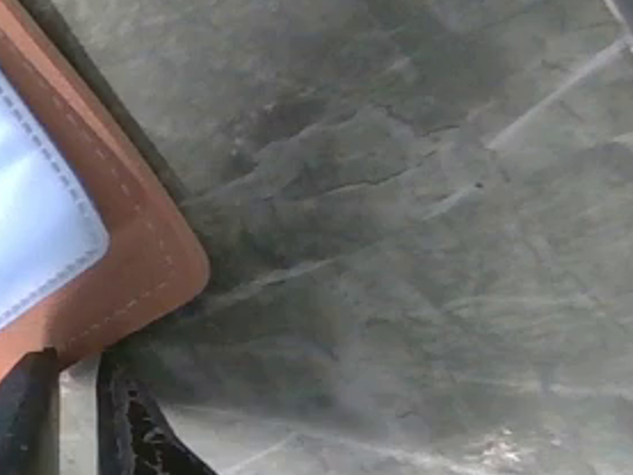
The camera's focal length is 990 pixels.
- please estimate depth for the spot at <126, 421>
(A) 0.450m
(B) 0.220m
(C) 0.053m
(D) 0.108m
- D
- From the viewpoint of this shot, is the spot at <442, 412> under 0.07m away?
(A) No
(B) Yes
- A
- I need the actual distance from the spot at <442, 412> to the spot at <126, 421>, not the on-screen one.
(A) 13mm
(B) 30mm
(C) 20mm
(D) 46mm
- D
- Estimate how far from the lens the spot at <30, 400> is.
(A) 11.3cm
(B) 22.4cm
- A
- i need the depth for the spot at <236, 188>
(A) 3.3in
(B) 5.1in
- B
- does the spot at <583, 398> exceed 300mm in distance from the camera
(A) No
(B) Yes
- A
